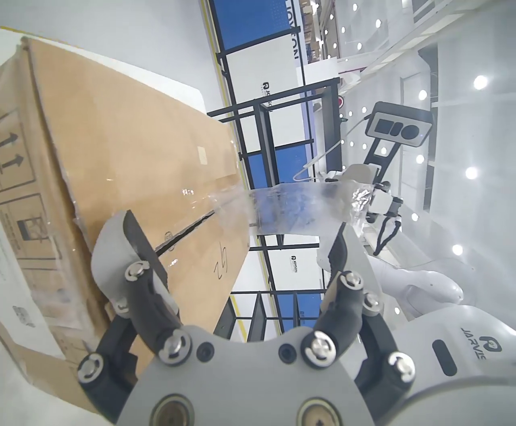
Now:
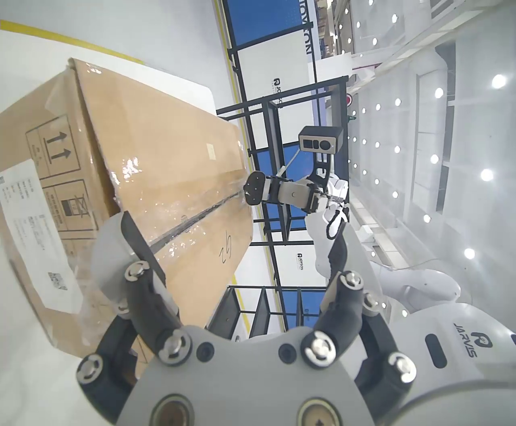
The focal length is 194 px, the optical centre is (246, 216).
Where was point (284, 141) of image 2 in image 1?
[275, 144]
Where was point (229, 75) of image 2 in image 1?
[218, 78]
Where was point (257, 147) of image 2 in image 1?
[248, 150]
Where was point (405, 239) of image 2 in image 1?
[395, 238]
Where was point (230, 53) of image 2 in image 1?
[219, 57]
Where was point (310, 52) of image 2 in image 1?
[298, 57]
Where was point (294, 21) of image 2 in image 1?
[282, 26]
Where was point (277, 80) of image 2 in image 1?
[266, 83]
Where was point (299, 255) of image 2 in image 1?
[293, 257]
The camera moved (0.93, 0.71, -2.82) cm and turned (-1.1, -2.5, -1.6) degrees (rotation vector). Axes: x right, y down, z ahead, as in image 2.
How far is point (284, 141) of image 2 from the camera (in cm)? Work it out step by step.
Same point in image 1: (275, 144)
Lens distortion: small
Without the rotation = (275, 144) rotated by (1.1, 2.5, 1.6) degrees = (286, 140)
Shift in x = 286 - 284 = 2 px, too small to triangulate
Depth by eye ≈ 290.5 cm
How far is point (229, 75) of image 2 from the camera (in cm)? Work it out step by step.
Same point in image 1: (218, 78)
Lens distortion: small
Without the rotation = (218, 78) rotated by (1.1, 2.5, 1.6) degrees = (230, 72)
Shift in y = 72 - 75 = -3 px, too small to triangulate
Depth by eye ≈ 250.3 cm
